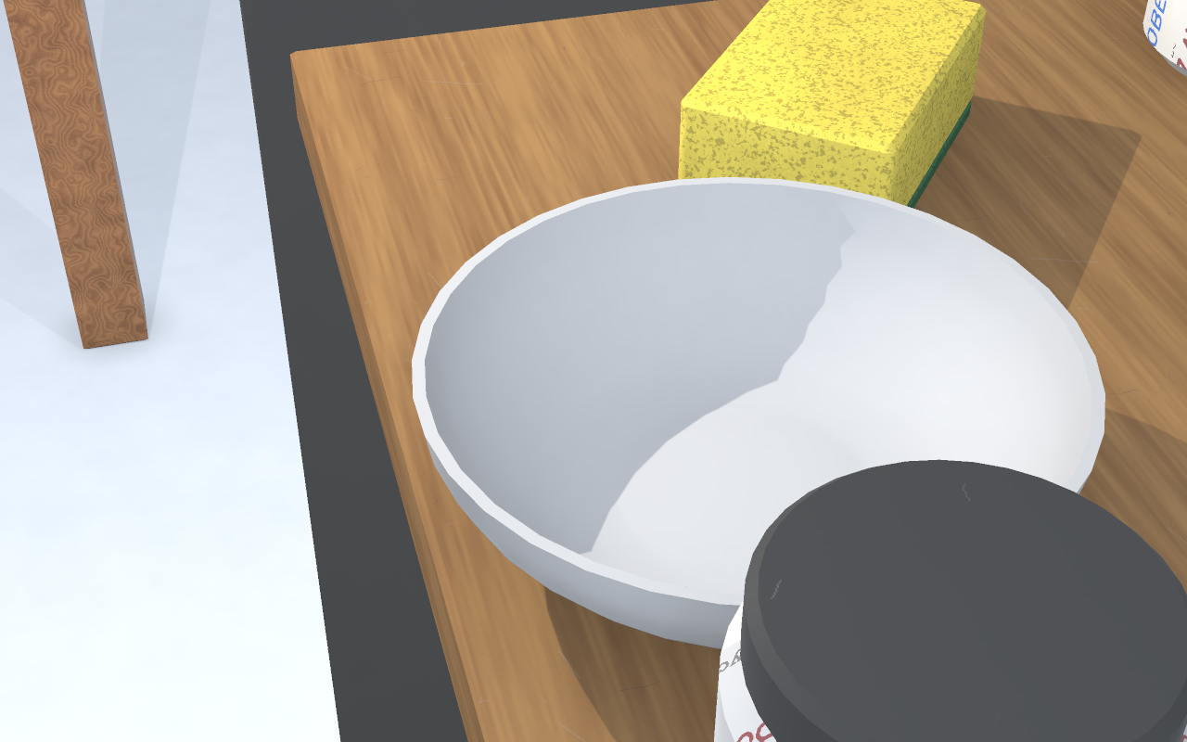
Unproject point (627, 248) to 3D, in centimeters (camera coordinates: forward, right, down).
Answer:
(45.5, 0.9, -3.3)

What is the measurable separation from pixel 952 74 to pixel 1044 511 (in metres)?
0.276

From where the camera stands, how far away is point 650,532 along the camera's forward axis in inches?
16.02

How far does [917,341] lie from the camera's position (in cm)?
44.4

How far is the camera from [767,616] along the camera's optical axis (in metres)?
0.258

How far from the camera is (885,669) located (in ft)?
0.820

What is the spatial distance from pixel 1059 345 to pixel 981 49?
233 mm

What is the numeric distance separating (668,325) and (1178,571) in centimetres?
14.4

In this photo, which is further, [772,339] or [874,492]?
[772,339]

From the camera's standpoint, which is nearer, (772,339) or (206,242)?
(772,339)

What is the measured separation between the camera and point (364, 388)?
82.5 cm

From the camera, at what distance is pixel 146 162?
6.276 feet

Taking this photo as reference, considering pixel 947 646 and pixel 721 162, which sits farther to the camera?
pixel 721 162

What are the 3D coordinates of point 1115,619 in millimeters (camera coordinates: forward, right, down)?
(258, 79, 38)

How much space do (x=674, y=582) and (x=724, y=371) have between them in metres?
0.079

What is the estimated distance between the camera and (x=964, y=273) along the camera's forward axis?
43.6 centimetres

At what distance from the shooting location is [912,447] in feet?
1.407
